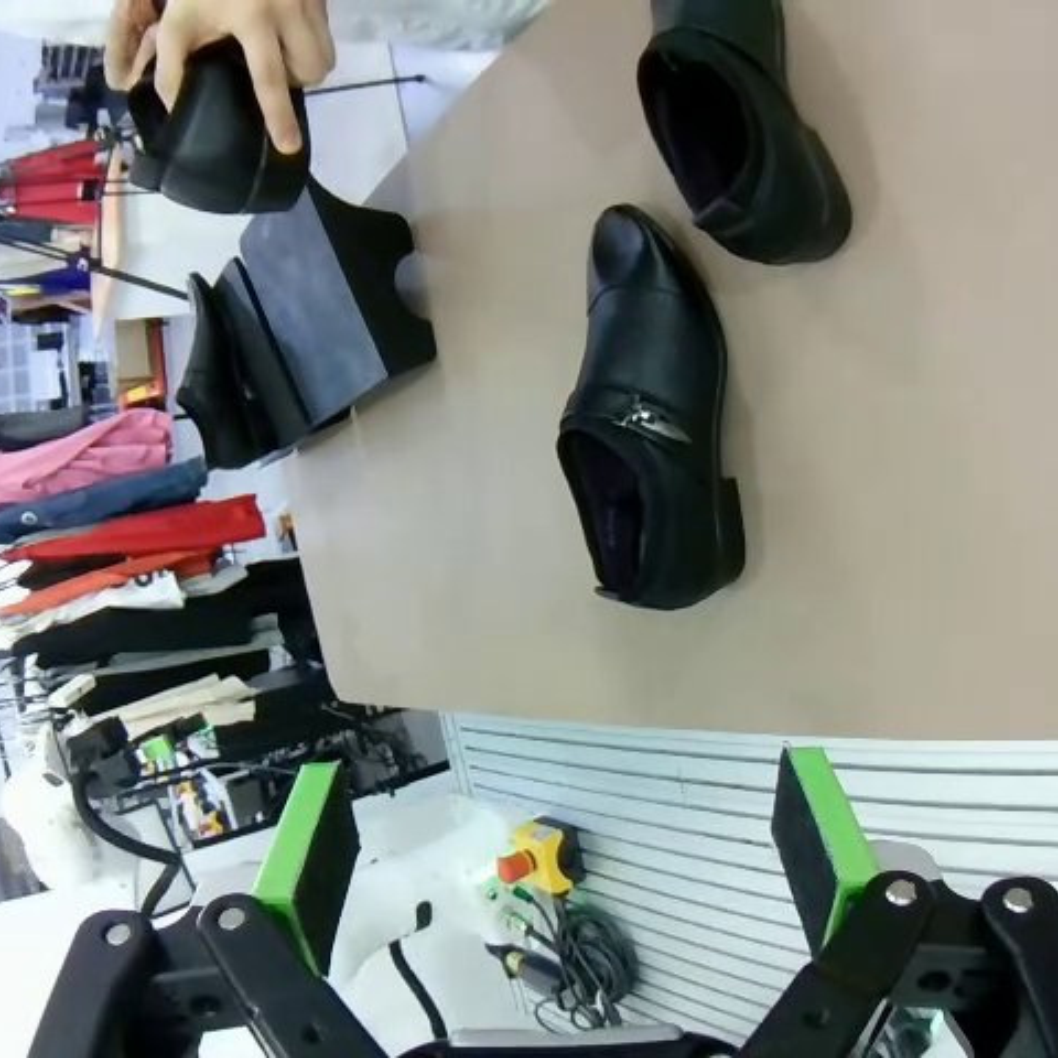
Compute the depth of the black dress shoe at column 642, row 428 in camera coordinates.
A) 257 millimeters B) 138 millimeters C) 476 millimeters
C) 476 millimeters

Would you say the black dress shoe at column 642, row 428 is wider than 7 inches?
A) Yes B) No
B) No

